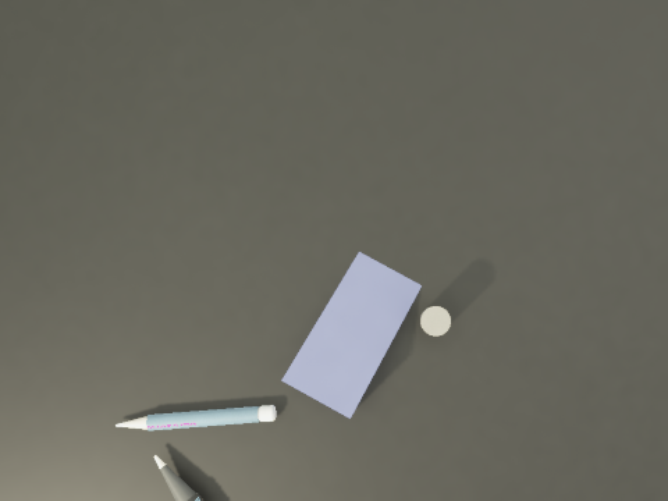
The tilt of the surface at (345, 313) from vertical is 66 deg.
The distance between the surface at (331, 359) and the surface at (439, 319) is 0.06 metres.
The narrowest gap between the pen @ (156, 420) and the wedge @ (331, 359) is 0.02 metres.
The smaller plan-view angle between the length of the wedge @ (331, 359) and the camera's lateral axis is 61 deg.
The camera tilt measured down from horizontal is 83 deg.
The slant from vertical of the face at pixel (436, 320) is 90 deg.
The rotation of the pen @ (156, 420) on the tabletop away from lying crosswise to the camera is 4 deg.
